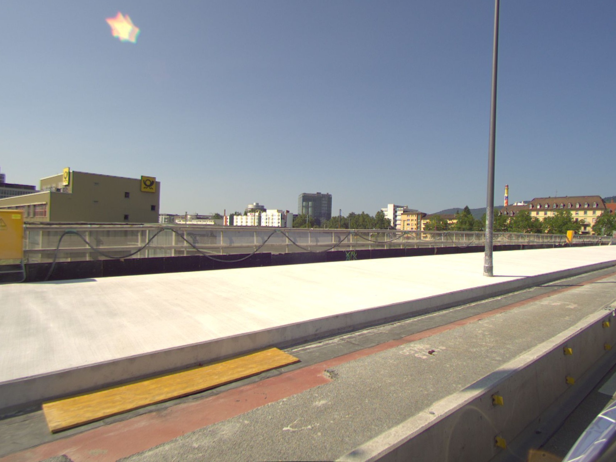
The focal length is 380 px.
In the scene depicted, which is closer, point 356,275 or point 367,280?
point 367,280

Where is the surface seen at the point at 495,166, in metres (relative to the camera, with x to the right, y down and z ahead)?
(5.34, -1.75, 10.90)

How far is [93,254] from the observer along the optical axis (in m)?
9.00

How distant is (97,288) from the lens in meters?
7.18

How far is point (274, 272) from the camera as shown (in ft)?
32.7

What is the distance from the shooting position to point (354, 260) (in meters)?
13.8

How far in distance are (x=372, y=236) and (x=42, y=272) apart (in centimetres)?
1163

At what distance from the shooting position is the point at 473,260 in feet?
49.6

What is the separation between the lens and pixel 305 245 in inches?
526

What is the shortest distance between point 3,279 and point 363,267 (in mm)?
8787

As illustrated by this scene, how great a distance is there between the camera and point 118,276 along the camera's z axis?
8.94m

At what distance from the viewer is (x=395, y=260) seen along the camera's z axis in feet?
46.3

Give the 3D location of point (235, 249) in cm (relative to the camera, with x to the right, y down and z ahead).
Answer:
(-220, 54, 1152)

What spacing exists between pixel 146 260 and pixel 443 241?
1476cm

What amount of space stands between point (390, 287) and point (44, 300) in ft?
21.2

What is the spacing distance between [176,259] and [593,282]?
1198cm

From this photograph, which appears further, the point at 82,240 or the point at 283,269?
the point at 283,269

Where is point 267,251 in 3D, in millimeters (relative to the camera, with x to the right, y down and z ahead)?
(-1298, 626, 12300)

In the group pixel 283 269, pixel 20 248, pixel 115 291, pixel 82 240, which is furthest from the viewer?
pixel 283 269

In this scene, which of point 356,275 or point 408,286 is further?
point 356,275

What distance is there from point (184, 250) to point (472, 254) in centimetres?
1359

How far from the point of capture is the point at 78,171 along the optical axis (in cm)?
7913

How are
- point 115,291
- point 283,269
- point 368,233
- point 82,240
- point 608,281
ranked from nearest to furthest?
point 115,291 < point 82,240 < point 283,269 < point 608,281 < point 368,233
